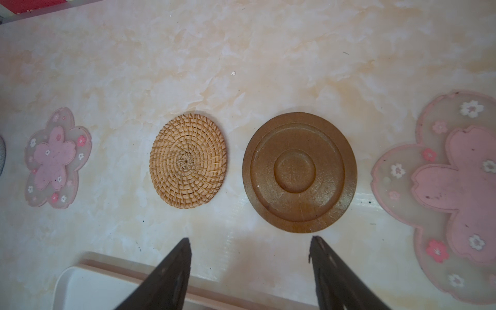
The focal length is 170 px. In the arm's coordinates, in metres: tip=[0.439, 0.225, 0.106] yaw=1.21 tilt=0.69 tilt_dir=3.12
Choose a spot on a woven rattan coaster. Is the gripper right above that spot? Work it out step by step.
Woven rattan coaster: pixel (188, 155)
Where the gripper would land: (270, 221)
Gap right in the picture ≈ -0.100 m
Gap up in the picture ≈ 0.065 m
Picture right, in the arm's axes = (cos(yaw), sin(yaw)) = (cos(1.21), sin(1.21)) = (0.353, 0.936)
Picture up, in the arm's axes = (-sin(yaw), cos(yaw)) = (-0.936, 0.353)
Move = gap right * picture right + gap up * picture up = -0.100 * (0.353, 0.936) + 0.065 * (-0.936, 0.353) = (-0.096, -0.071) m
Target = tip + move = (0.439, 0.225) + (-0.096, -0.071) = (0.343, 0.154) m
Length of the move = sqrt((-0.096)^2 + (-0.071)^2) = 0.119 m
Lined up (within 0.02 m)? 0.119 >= 0.02, so no
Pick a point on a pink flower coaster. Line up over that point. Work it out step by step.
Pink flower coaster: pixel (434, 181)
Where the gripper would land: (270, 221)
Gap right in the picture ≈ 0.140 m
Gap up in the picture ≈ 0.037 m
Picture right, in the arm's axes = (cos(yaw), sin(yaw)) = (cos(1.21), sin(1.21)) = (0.353, 0.936)
Picture up, in the arm's axes = (-sin(yaw), cos(yaw)) = (-0.936, 0.353)
Move = gap right * picture right + gap up * picture up = 0.140 * (0.353, 0.936) + 0.037 * (-0.936, 0.353) = (0.015, 0.144) m
Target = tip + move = (0.439, 0.225) + (0.015, 0.144) = (0.454, 0.369) m
Length of the move = sqrt(0.015^2 + 0.144^2) = 0.145 m
Lined up before the move (within 0.02 m)? 0.145 >= 0.02, so no
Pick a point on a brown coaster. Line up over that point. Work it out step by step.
Brown coaster: pixel (298, 160)
Where the gripper would land: (270, 221)
Gap right in the picture ≈ 0.029 m
Gap up in the picture ≈ 0.056 m
Picture right, in the arm's axes = (cos(yaw), sin(yaw)) = (cos(1.21), sin(1.21)) = (0.353, 0.936)
Picture up, in the arm's axes = (-sin(yaw), cos(yaw)) = (-0.936, 0.353)
Move = gap right * picture right + gap up * picture up = 0.029 * (0.353, 0.936) + 0.056 * (-0.936, 0.353) = (-0.042, 0.047) m
Target = tip + move = (0.439, 0.225) + (-0.042, 0.047) = (0.397, 0.272) m
Length of the move = sqrt((-0.042)^2 + 0.047^2) = 0.063 m
Lined up before the move (within 0.02 m)? 0.063 >= 0.02, so no
